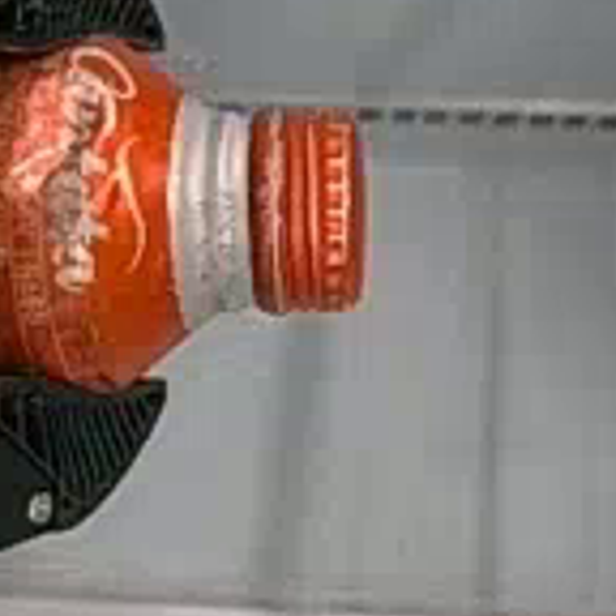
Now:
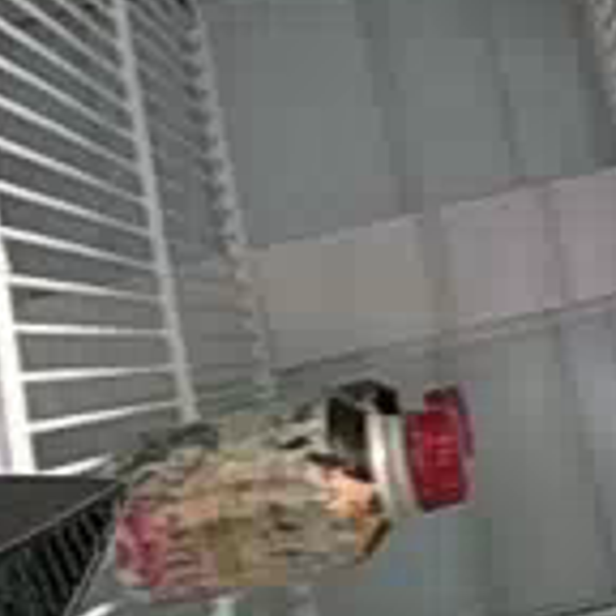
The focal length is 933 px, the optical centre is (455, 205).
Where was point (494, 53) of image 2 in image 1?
[498, 350]
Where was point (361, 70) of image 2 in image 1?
[269, 318]
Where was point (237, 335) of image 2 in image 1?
out of view
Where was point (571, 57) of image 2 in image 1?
out of view
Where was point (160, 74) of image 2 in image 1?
out of view
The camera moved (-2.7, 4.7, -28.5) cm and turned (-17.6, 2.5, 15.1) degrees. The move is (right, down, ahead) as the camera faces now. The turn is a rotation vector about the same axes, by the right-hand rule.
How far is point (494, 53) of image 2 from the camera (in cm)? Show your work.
Match in image 1: (498, 350)
Lens distortion: small
Corrected for the turn = (498, 350) rotated by (17.6, -2.5, -15.1) degrees = (456, 54)
Disparity in x = 456 − 494 = -38 px
Pixels from centre = 456 − 455 = 1 px
Depth = (focal length × move right − pixels from centre × move ahead) / disparity = (933 × (-2.7) − 1 × (-28.5)) / (-38) = (-2519.1 − (-28.5)) / (-38) = -2490.6 / (-38) = 65.5 cm
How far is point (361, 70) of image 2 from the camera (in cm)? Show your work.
Match in image 1: (269, 318)
Lens distortion: small
Corrected for the turn = (269, 318) rotated by (17.6, -2.5, -15.1) degrees = (224, 83)
Disparity in x = 224 − 361 = -137 px
Pixels from centre = 224 − 455 = -231 px
Depth = (focal length × move right − pixels from centre × move ahead) / disparity = (933 × (-2.7) − (-231) × (-28.5)) / (-137) = (-2519.1 − 6583.5) / (-137) = -9102.6 / (-137) = 66.4 cm
